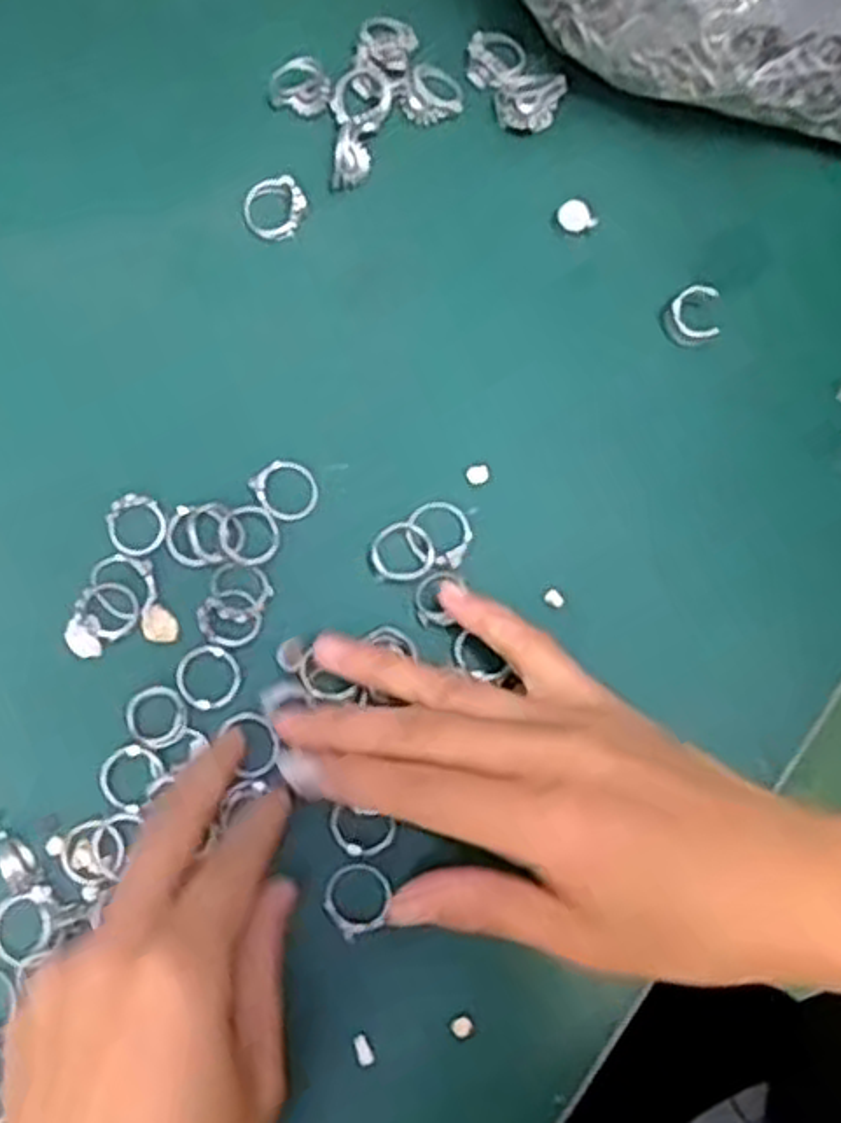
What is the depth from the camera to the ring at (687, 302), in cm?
37.2
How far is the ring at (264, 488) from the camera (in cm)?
36.5
